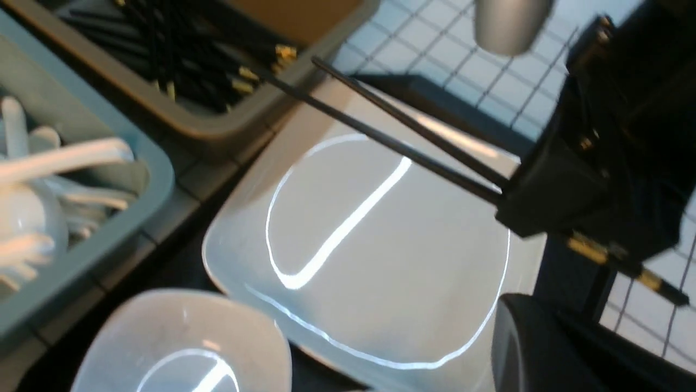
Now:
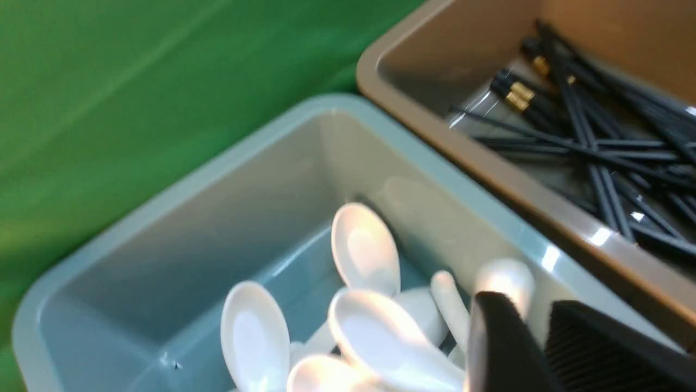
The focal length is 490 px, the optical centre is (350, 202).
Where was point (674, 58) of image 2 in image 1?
out of view
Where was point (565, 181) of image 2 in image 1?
[143, 61]
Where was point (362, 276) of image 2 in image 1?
out of view
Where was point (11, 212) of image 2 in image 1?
out of view
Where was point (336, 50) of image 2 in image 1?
out of view
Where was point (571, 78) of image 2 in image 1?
out of view
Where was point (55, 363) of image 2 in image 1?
out of view
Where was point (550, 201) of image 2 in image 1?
[63, 36]
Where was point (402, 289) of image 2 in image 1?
out of view
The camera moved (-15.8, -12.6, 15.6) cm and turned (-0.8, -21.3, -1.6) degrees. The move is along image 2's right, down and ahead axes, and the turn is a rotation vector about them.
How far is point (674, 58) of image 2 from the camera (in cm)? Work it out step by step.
Match in image 1: out of view, so can't triangulate
Depth by eye ~ 35.7 cm
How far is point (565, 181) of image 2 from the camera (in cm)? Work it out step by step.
Match in image 1: (143, 61)
Lens distortion: small
Corrected for the turn = (143, 61) rotated by (0.8, 21.3, 1.6) degrees = (340, 62)
Parallax in x = 340 - 565 = -225 px
Pixels from centre = 340 - 350 = -10 px
Depth = (focal length * move right - pixels from centre * move ahead) / parallax = (490 * (-15.8) - (-10) * 15.6) / (-225) = (-7742 - (-156)) / (-225) = -7586 / (-225) = 33.7 cm
